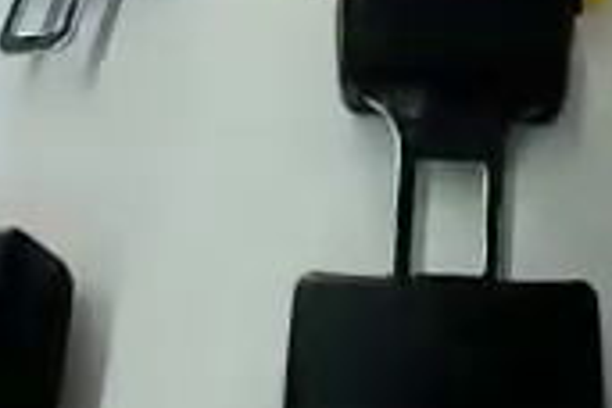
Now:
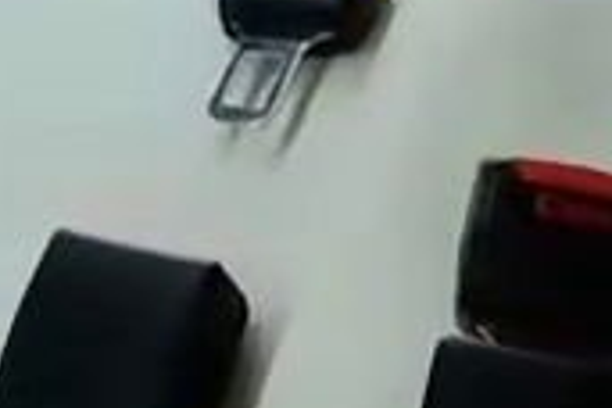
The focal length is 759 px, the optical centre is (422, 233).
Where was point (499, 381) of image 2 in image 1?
[381, 317]
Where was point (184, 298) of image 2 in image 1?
out of view
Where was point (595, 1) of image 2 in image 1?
out of view
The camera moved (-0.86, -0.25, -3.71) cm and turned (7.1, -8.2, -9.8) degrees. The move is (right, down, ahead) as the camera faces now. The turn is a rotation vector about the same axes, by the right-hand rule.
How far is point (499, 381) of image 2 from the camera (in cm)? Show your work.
Same point in image 1: (381, 317)
Lens distortion: small
Without the rotation = (381, 317) rotated by (-7.1, 8.2, 9.8) degrees = (468, 415)
Disparity in y = 415 − 381 = 34 px
Pixels from centre = 415 − 233 = 182 px
Depth = (focal length × move down − pixels from centre × move ahead) ÷ disparity = (759 × (-0.25) − 182 × (-3.71)) ÷ 34 = (-189.75 − (-675.22)) ÷ 34 = 485.47 ÷ 34 = 14.3 cm
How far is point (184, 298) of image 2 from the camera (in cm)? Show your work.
Same point in image 1: out of view, so can't triangulate
Depth ≈ 16.2 cm
